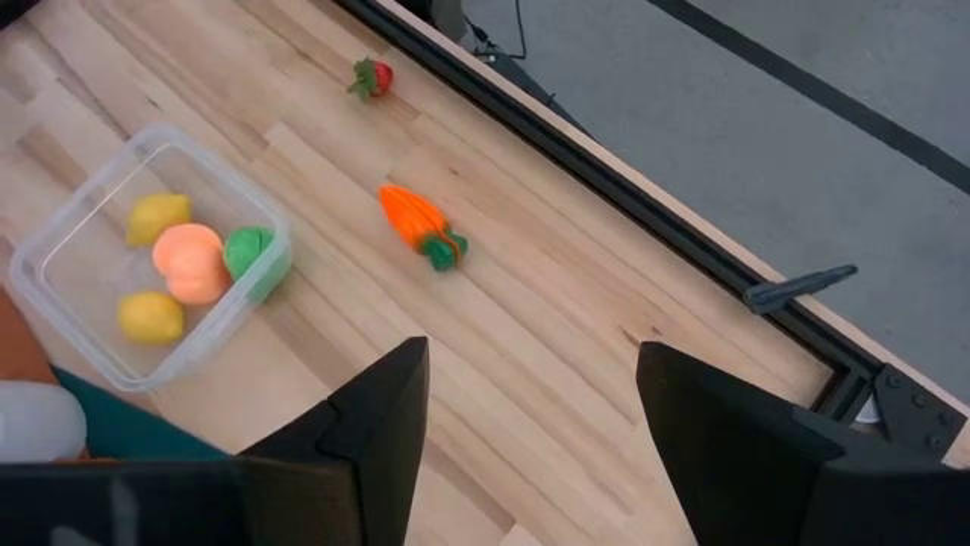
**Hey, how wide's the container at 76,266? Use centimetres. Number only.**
17.2

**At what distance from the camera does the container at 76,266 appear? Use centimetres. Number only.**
45.0

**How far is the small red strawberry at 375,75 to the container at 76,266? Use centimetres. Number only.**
32.5

